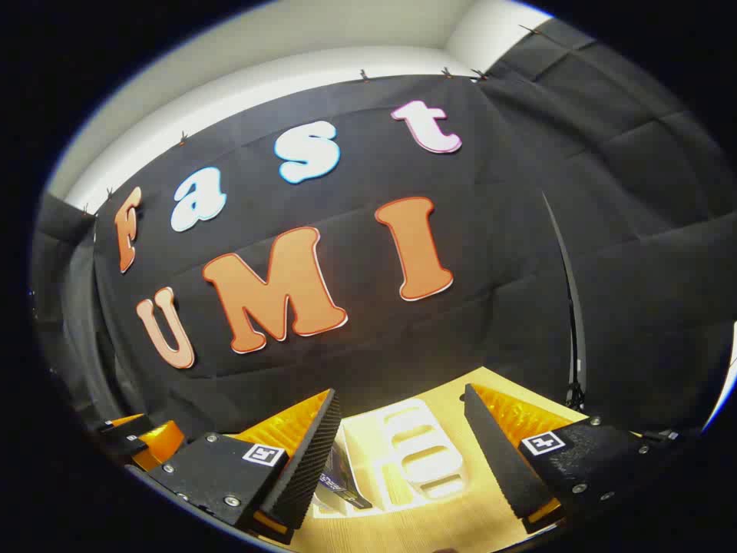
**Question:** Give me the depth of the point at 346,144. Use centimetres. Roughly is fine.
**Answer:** It's 65 centimetres away.

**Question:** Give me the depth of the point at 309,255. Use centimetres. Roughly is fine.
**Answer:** It's 64 centimetres away.

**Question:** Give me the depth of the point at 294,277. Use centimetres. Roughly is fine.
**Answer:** It's 64 centimetres away.

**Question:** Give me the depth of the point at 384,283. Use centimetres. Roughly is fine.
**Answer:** It's 67 centimetres away.

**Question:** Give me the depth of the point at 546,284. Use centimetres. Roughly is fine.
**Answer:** It's 74 centimetres away.

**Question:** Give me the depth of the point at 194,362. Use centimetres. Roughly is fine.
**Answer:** It's 61 centimetres away.

